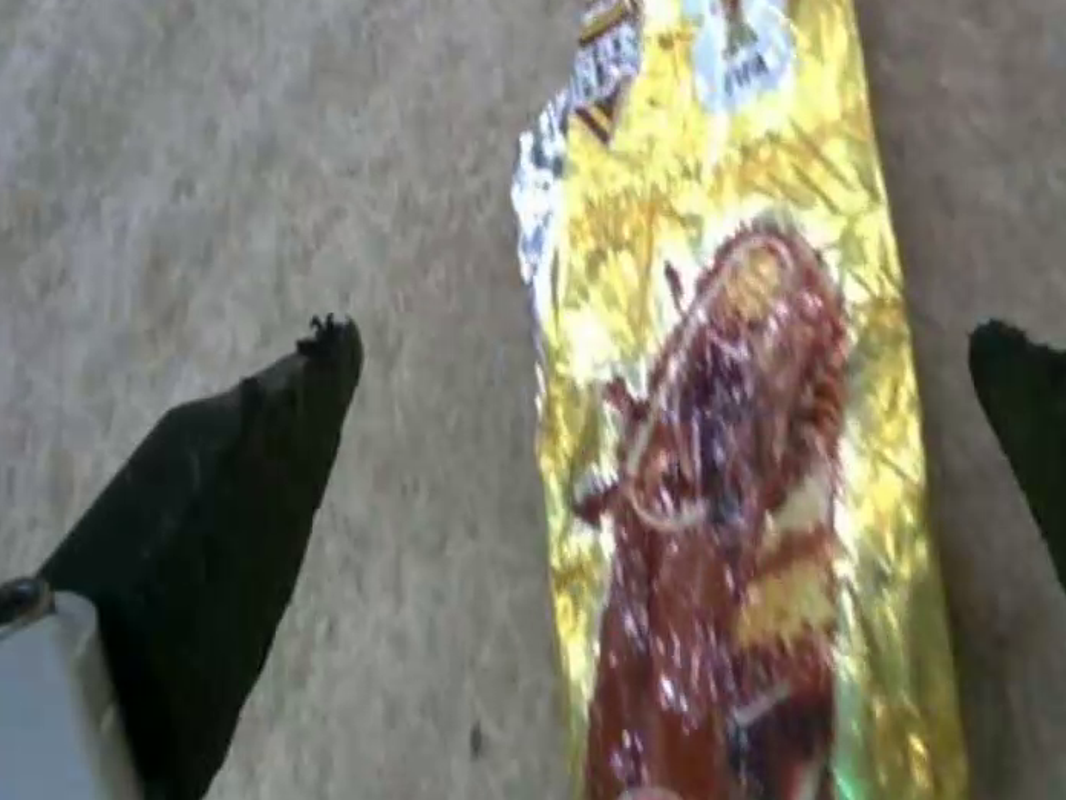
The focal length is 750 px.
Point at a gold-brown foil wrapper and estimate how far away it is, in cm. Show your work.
Pixel: (722, 229)
Opposite edges: (541, 360), (904, 312)
Size in pixels = sqrt((904 - 541)^2 + (360 - 312)^2) = 366 px
Actual size: about 6.9 cm
Depth = focal length * actual size / size in pixels = 750 * 6.9 / 366 = 14.1 cm
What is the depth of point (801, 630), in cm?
12.2
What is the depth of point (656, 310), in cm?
14.2
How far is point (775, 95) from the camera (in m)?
0.137
